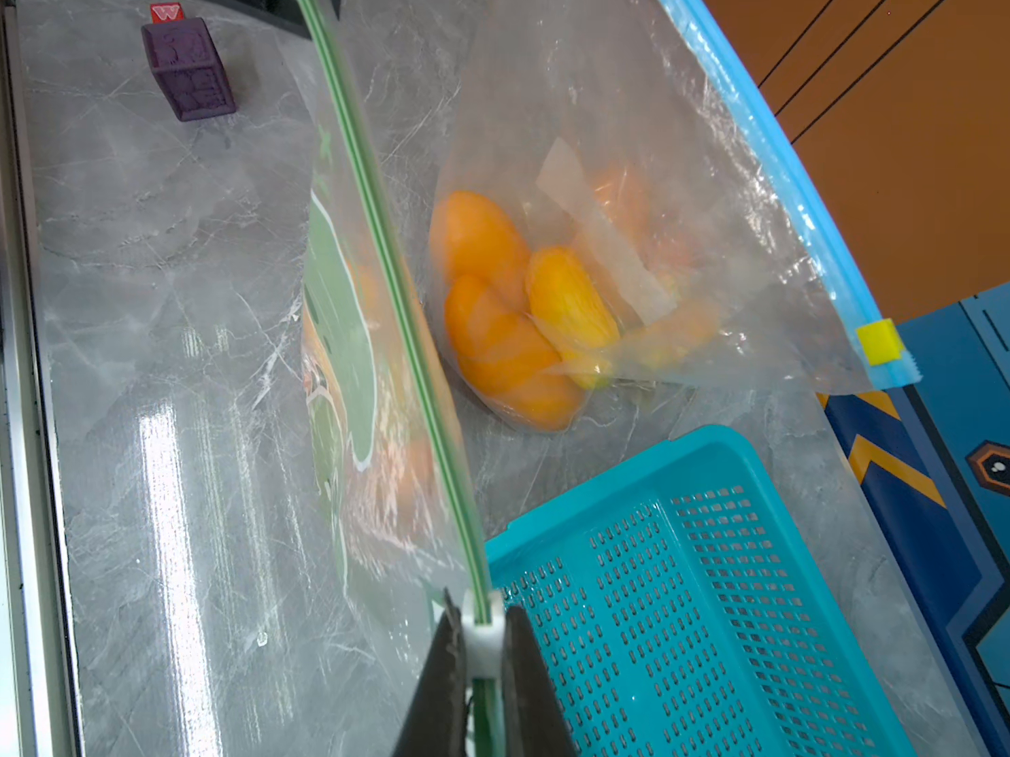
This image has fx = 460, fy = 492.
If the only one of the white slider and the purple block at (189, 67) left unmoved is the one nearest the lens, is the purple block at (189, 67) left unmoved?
no
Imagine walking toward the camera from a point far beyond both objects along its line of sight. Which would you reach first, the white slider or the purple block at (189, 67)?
the purple block
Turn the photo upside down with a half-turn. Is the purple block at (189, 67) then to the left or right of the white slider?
right
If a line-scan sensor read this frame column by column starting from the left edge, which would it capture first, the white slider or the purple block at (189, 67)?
the purple block
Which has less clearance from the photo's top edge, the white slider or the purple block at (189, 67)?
the purple block
